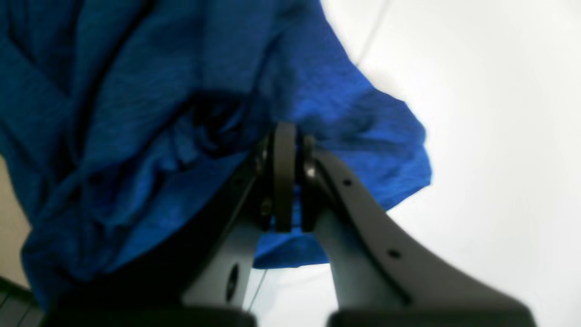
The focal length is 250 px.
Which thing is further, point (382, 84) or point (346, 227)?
point (382, 84)

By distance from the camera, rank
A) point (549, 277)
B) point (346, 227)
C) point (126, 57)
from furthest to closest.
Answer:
point (549, 277), point (126, 57), point (346, 227)

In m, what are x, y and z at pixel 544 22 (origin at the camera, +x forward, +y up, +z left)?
(0.145, 0.084, -0.151)

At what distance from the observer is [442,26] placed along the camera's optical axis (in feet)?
0.46

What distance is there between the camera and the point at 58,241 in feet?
0.51

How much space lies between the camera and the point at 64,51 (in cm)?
12.5

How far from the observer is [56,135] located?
136 mm

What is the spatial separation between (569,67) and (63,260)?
0.35 m

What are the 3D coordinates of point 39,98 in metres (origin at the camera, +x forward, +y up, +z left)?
(0.130, 0.035, 0.134)

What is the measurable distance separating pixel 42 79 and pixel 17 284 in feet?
0.54

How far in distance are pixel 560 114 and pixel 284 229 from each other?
0.21 meters

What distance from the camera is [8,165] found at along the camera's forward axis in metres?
0.14

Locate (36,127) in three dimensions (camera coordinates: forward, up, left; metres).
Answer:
(0.134, 0.020, 0.139)

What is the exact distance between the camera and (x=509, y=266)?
9.20 inches

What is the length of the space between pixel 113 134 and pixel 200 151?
0.147 ft

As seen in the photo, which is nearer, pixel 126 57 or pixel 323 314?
pixel 126 57

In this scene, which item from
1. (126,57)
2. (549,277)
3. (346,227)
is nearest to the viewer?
(346,227)

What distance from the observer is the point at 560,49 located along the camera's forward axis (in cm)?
15.3

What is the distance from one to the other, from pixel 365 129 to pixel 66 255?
0.20 m

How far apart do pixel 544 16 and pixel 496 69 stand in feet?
0.12

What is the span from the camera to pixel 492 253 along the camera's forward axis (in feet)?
0.73

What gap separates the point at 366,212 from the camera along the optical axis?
70 millimetres

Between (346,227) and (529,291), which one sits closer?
(346,227)
